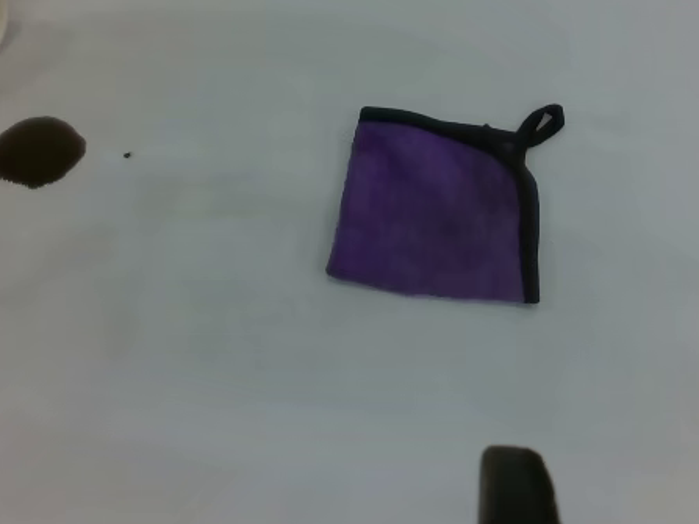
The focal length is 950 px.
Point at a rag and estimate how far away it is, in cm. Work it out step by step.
Pixel: (435, 204)
Edge pixels: (344, 179), (538, 208)
Size in the image = sqrt((538 - 344)^2 + (208 - 179)^2) = 196 px
Real size ≈ 11.4 cm
Depth = focal length * real size / size in the image = 950 * 11.4 / 196 = 55.3 cm
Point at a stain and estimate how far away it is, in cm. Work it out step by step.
Pixel: (32, 150)
Edge pixels: (6, 180), (63, 123)
Size in the image = sqrt((63 - 6)^2 + (180 - 123)^2) = 81 px
Real size ≈ 5.0 cm
Depth = focal length * real size / size in the image = 950 * 5.0 / 81 = 58.6 cm
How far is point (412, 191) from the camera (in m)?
0.553
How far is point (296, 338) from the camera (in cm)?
51.5
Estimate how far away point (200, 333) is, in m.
0.515
